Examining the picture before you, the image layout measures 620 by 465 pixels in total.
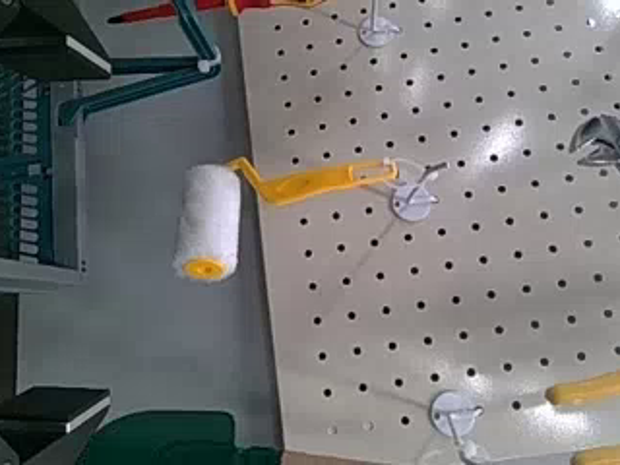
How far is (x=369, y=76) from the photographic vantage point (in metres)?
0.395

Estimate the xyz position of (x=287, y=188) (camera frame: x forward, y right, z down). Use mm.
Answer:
(291, -15, -30)

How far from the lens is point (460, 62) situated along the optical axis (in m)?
0.387

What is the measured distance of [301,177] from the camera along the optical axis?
0.289 meters

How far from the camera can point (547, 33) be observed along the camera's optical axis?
1.260ft

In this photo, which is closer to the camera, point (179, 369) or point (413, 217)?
point (413, 217)

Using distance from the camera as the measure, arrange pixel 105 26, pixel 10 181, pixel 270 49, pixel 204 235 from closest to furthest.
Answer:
pixel 204 235 → pixel 10 181 → pixel 270 49 → pixel 105 26

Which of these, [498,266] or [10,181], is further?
[498,266]

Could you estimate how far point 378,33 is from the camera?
1.319 feet

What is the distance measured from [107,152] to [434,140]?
1.083 ft

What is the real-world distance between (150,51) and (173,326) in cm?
30.1

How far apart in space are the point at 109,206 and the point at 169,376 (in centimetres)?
18.1

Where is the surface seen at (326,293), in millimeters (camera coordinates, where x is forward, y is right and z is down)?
(355, 14, 52)

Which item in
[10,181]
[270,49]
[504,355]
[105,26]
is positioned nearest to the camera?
[10,181]

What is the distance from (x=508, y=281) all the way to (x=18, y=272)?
340mm

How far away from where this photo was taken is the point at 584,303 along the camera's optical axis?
332 mm

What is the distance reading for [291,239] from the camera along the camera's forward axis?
1.209 feet

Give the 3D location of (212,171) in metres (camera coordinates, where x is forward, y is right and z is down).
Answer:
(0.306, -0.071, -0.044)

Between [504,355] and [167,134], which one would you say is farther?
[167,134]

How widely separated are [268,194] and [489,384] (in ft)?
0.745

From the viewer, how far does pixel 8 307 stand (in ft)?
1.318

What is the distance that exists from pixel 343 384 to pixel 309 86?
0.892 feet

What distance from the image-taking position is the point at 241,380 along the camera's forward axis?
37.3cm
